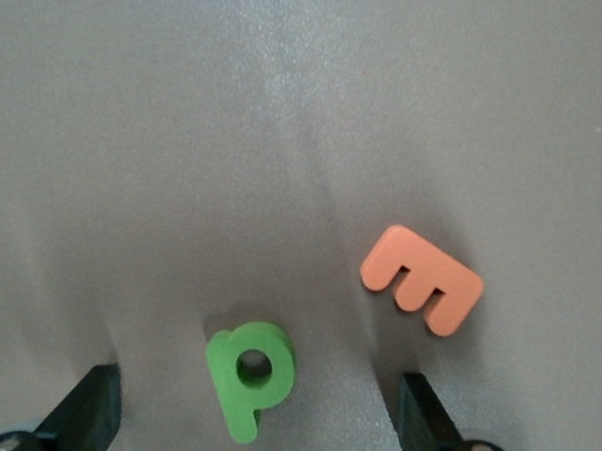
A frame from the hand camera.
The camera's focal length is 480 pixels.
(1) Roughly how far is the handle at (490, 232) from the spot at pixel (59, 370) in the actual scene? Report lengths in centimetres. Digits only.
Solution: no handle in view
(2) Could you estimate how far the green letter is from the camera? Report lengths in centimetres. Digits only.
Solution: 14.4
